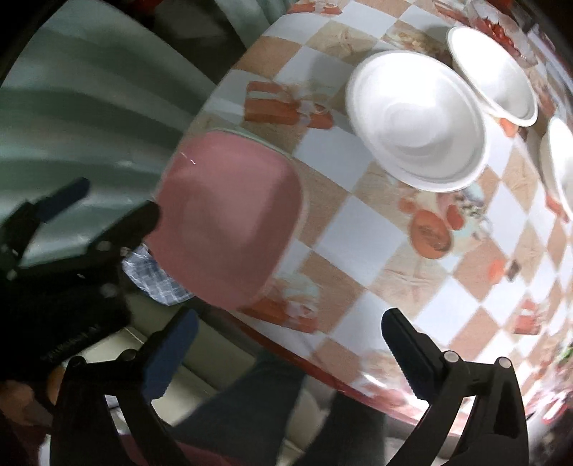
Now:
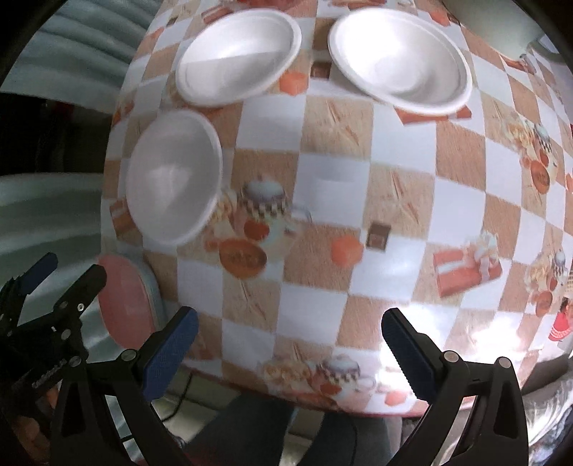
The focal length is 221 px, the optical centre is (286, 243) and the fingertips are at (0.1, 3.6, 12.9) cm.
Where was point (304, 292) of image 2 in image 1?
[459, 291]
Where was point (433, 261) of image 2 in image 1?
[523, 304]
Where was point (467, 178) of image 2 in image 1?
[555, 259]
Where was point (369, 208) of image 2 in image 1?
[516, 248]
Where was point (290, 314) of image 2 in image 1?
[438, 307]
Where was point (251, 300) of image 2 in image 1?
[412, 281]
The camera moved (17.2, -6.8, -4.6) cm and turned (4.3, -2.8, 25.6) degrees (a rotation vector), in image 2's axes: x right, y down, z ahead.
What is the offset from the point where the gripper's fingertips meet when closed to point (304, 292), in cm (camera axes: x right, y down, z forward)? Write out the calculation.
Match in image 1: (459, 291)
Lens distortion: too large to triangulate
Depth ≈ 20.5 cm
Right of the camera = (x - centre x) × depth / focal length = (304 - 286) × 20.5 / 221 = 1.7 cm
Down from the camera = (y - centre y) × depth / focal length = (292 - 243) × 20.5 / 221 = 4.5 cm
From the fingertips = (right, down, depth) - fingertips = (1.7, 4.5, 20.5) - (0.1, 3.6, 12.9) = (1.6, 0.9, 7.6) cm
Would closing now pinch that exact spot? no
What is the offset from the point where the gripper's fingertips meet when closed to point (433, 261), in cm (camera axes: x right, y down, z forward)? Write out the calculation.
Match in image 1: (523, 304)
Lens distortion: too large to triangulate
Depth ≈ 17.2 cm
Right of the camera ≈ 13.7 cm
Down from the camera ≈ 1.7 cm
From the fingertips = (right, down, depth) - fingertips = (13.7, 1.7, 17.2) - (0.1, 3.6, 12.9) = (13.6, -1.9, 4.3) cm
Would closing now pinch that exact spot? no
